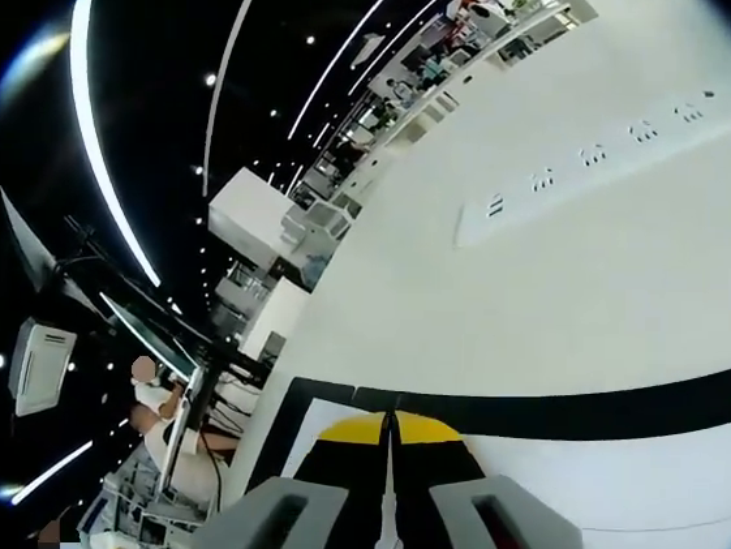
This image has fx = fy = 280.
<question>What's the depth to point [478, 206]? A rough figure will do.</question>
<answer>20cm.</answer>
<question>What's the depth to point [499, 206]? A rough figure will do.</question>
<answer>17cm.</answer>
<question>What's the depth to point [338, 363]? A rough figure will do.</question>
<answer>24cm.</answer>
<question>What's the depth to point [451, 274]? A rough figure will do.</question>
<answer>17cm.</answer>
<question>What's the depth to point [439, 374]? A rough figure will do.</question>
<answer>13cm.</answer>
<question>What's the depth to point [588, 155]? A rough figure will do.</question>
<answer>11cm.</answer>
